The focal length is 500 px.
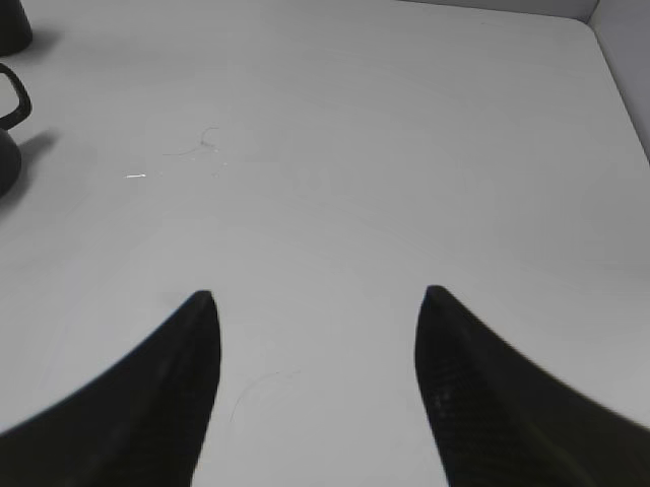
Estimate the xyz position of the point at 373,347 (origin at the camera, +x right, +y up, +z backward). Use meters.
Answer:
(0.031, -0.083, -0.335)

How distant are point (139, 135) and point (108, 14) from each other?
0.691 feet

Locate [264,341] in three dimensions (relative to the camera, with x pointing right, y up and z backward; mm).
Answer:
(-42, -78, -334)

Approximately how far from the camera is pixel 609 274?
38.2 cm

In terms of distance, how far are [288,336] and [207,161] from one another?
17.9cm

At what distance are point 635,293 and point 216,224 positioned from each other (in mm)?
319

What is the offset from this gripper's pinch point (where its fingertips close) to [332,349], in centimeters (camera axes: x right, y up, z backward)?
(0.5, -5.8, -21.2)

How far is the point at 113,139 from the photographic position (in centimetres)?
44.3

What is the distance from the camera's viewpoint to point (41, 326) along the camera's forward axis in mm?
332

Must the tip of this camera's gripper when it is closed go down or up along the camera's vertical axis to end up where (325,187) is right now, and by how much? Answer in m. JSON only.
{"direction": "up", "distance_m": 0.057}

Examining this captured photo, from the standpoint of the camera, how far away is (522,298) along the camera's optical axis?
0.365m

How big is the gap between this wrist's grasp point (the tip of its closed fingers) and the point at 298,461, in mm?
203

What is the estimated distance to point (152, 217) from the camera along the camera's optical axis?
1.287 feet

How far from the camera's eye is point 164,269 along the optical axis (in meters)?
0.364

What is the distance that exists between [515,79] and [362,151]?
0.204m

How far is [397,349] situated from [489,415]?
0.863 ft

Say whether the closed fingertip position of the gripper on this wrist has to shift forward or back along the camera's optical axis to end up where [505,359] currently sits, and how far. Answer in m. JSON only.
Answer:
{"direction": "back", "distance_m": 0.034}

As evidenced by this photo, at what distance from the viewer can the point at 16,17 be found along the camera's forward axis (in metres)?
0.496

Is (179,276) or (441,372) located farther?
(179,276)

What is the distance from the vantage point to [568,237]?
1.317 feet

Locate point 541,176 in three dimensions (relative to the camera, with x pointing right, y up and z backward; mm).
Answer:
(190, 43, -443)

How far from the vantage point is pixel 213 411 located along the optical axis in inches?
11.99

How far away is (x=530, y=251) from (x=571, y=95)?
0.218m

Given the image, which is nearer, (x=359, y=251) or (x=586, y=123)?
(x=359, y=251)

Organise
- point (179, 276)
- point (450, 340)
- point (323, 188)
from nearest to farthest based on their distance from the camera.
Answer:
point (450, 340)
point (179, 276)
point (323, 188)

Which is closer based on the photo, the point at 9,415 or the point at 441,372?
the point at 441,372

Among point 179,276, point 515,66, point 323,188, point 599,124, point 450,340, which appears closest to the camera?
point 450,340
